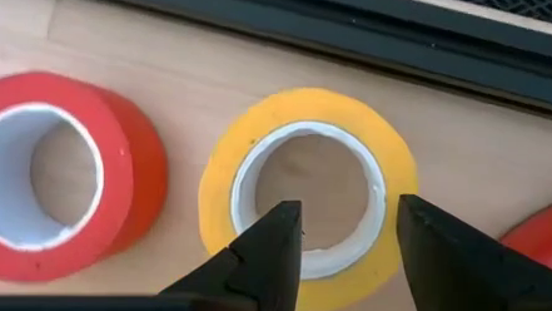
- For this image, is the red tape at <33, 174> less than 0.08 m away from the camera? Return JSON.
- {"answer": false}
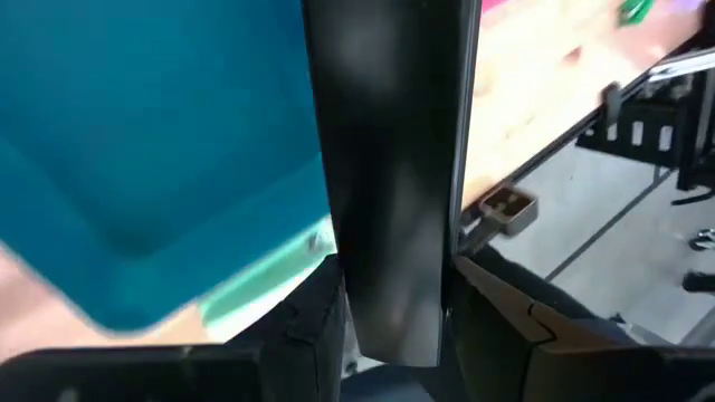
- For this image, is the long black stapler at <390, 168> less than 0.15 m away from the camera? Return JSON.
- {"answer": true}
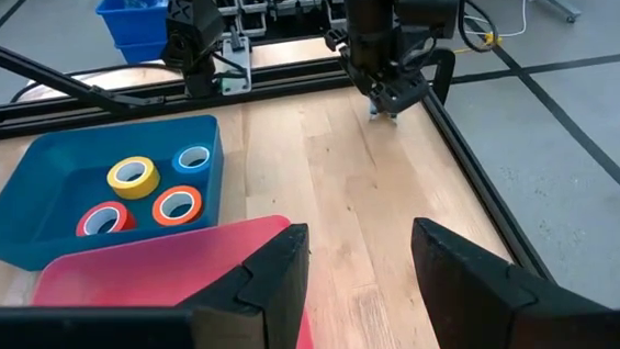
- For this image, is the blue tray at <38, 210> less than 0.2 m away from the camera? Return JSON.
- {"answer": false}
